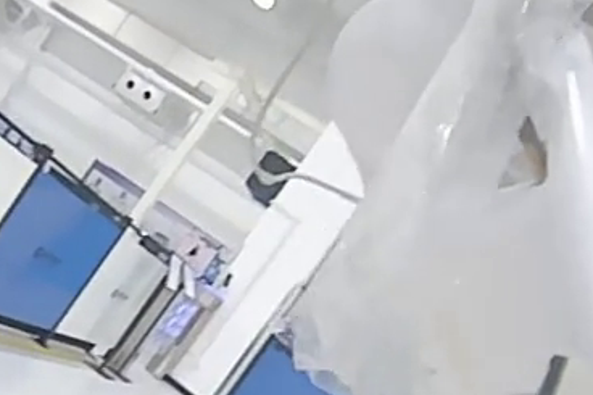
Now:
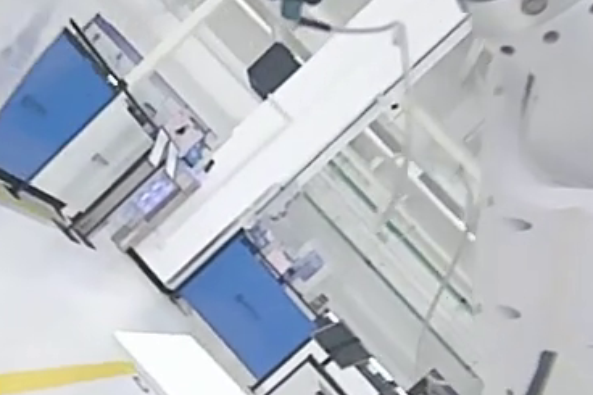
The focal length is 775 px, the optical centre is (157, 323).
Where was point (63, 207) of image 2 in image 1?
[92, 347]
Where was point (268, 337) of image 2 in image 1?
out of view
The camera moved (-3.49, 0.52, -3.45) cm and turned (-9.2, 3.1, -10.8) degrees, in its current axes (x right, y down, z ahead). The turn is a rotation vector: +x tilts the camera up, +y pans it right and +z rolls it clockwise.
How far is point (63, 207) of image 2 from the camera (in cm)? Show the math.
In image 1: (92, 347)
Lens distortion: small
Corrected for the turn = (92, 347) rotated by (9.2, -3.1, 10.8) degrees = (57, 206)
Parallax in x = 57 − 63 = -6 px, too small to triangulate
Depth ≈ 598.8 cm
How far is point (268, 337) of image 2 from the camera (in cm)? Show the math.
In image 1: out of view, so can't triangulate
Depth ≈ 703.9 cm
